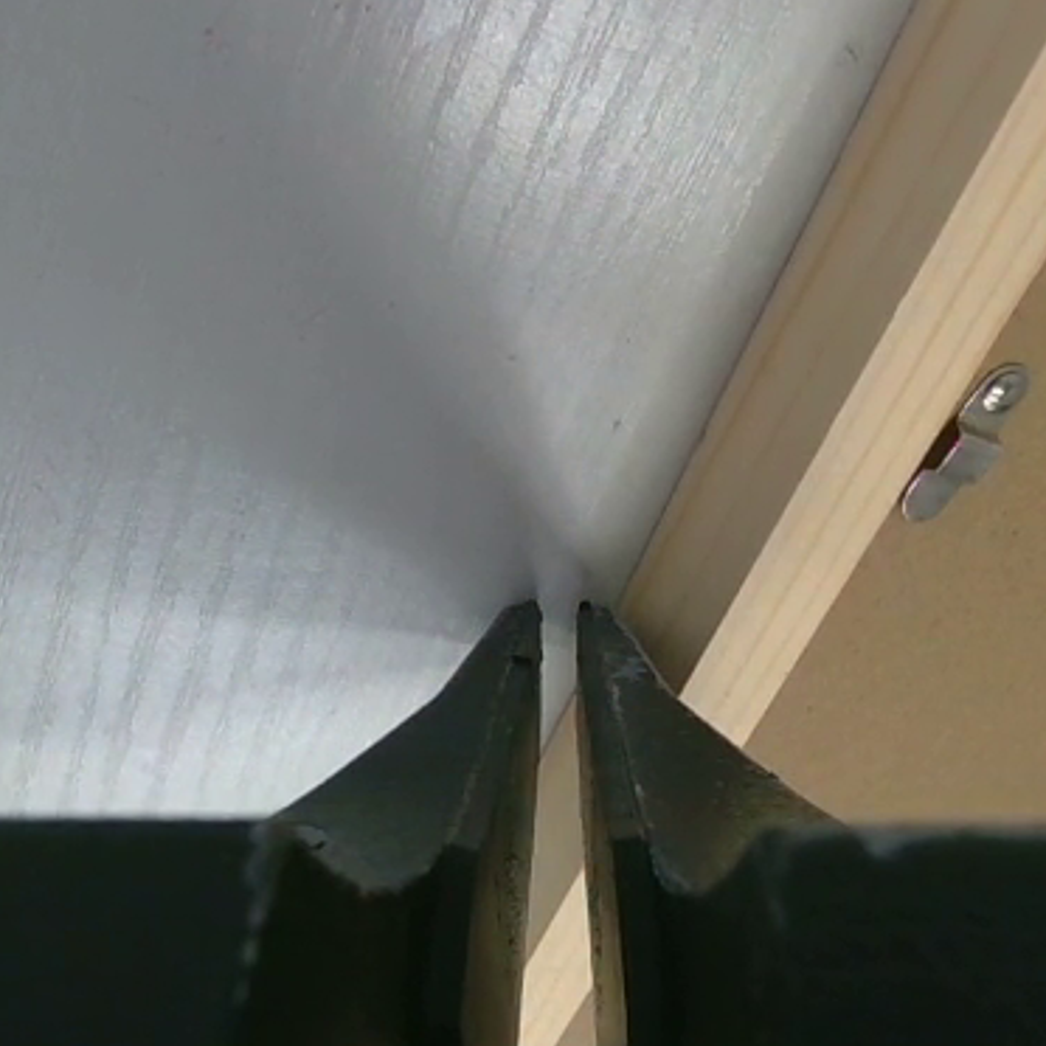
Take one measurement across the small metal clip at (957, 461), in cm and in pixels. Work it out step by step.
True size ≈ 2.2 cm
Edges: (920, 519), (1021, 367)
Apparent size = sqrt((1021 - 920)^2 + (519 - 367)^2) = 182 px
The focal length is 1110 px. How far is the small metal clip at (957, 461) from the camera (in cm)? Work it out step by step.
Distance = focal length * true size / apparent size = 1110 * 2.2 / 182 = 13.4 cm
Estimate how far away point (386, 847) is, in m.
0.07
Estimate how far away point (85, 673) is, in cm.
13.4
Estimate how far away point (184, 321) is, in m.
0.11
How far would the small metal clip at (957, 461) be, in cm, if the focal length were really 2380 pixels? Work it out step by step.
Distance = focal length * true size / apparent size = 2380 * 2.2 / 182 = 28.8 cm
